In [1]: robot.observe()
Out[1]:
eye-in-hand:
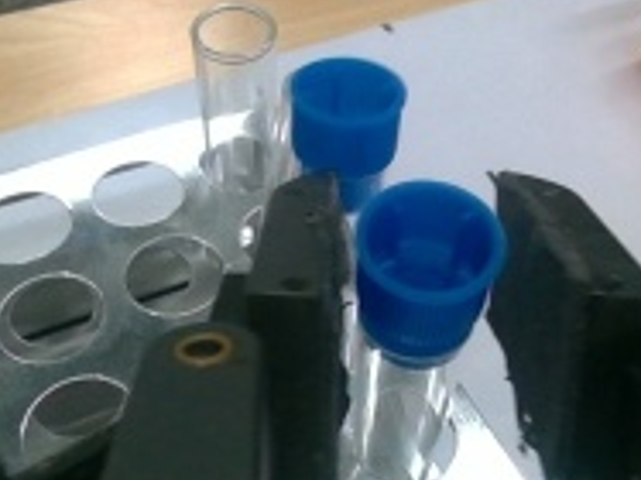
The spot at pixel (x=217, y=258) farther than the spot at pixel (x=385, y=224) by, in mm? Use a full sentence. From the viewpoint, the spot at pixel (x=217, y=258) is farther than the spot at pixel (x=385, y=224) by approximately 71 millimetres.
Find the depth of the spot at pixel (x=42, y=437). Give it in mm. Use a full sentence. The spot at pixel (x=42, y=437) lies at roughly 119 millimetres from the camera.
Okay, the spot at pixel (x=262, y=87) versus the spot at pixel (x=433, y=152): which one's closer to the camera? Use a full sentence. Between the spot at pixel (x=433, y=152) and the spot at pixel (x=262, y=87), the nearer to the camera turns out to be the spot at pixel (x=262, y=87).
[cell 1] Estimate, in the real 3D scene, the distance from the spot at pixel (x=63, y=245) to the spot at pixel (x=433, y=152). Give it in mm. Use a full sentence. As the crow flies, the spot at pixel (x=63, y=245) to the spot at pixel (x=433, y=152) is 163 millimetres.
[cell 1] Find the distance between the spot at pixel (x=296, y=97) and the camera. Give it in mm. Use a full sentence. Relative to the camera, the spot at pixel (x=296, y=97) sits at a depth of 88 millimetres.
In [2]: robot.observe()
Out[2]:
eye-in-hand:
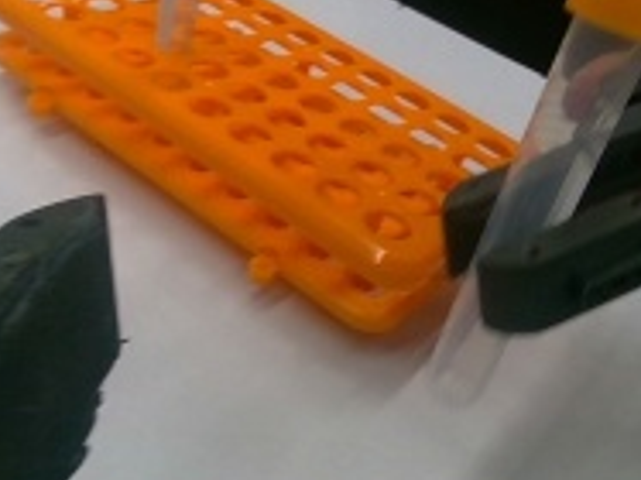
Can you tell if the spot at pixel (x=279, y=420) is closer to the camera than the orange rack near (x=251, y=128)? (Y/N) Y
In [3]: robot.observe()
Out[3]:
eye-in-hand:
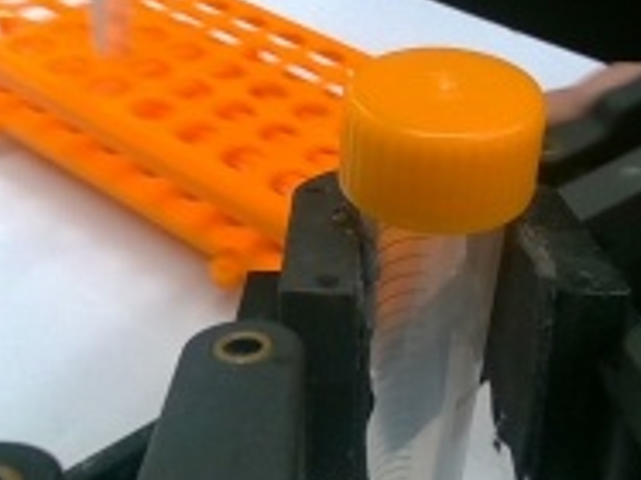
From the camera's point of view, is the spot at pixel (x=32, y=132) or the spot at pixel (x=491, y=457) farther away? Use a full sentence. Measured from the camera, the farther of the spot at pixel (x=491, y=457) and the spot at pixel (x=32, y=132) is the spot at pixel (x=32, y=132).
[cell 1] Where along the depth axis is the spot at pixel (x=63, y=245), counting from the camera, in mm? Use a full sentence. As far as I can tell, the spot at pixel (x=63, y=245) is 145 millimetres from the camera.
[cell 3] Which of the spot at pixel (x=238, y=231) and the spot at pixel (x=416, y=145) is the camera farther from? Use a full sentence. In terms of distance to the camera, between the spot at pixel (x=238, y=231) and the spot at pixel (x=416, y=145) the larger belongs to the spot at pixel (x=238, y=231).
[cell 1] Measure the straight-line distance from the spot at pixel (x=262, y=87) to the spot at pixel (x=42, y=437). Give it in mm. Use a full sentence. The spot at pixel (x=262, y=87) and the spot at pixel (x=42, y=437) sit about 70 millimetres from each other.
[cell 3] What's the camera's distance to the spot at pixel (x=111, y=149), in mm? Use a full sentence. The distance between the lens and the spot at pixel (x=111, y=149) is 308 millimetres.
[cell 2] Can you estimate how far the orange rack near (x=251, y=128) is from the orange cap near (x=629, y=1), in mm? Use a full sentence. In the real scene, the orange cap near (x=629, y=1) and the orange rack near (x=251, y=128) are separated by 191 millimetres, point to point.
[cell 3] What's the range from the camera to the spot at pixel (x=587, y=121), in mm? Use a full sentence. The spot at pixel (x=587, y=121) sits 162 millimetres from the camera.
